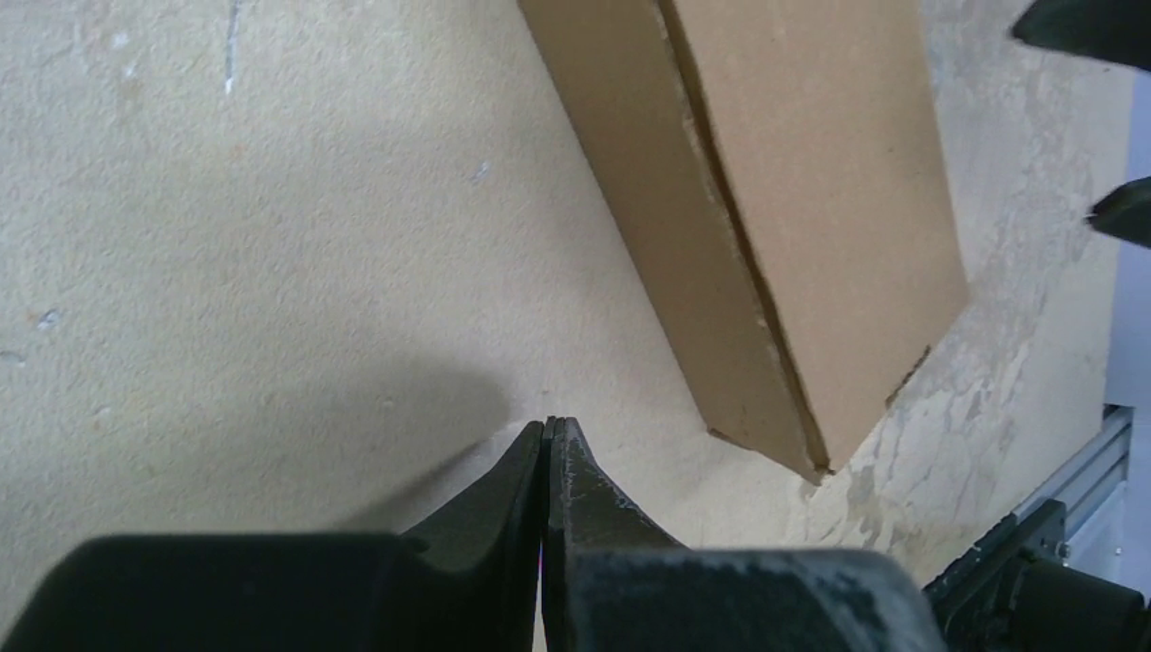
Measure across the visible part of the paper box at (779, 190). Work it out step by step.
True size ≈ 10.1 cm
Edges: (631, 256), (935, 121)
Size in the image = √((935 − 631)² + (256 − 121)²) = 333 px
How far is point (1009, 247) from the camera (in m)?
0.36
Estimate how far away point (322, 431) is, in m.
0.13
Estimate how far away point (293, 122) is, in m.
0.12
